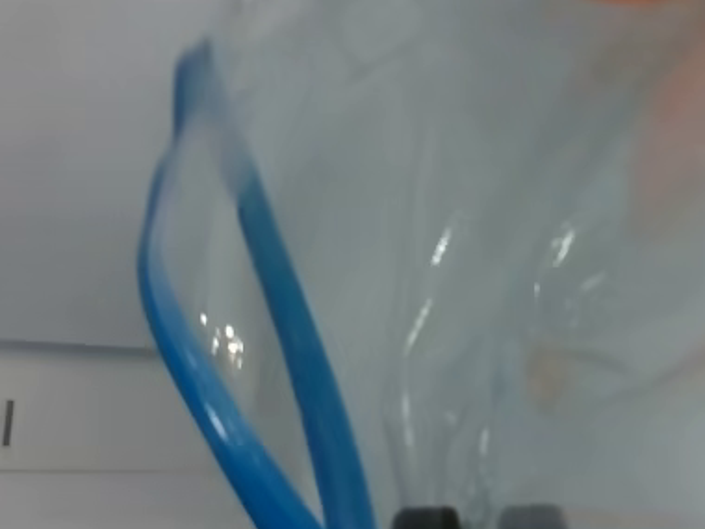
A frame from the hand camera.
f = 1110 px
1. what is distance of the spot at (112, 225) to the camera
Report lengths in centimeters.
~103.1 centimeters.
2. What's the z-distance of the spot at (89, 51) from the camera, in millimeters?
~959 millimeters.
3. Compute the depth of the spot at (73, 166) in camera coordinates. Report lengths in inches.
~39.4 inches.
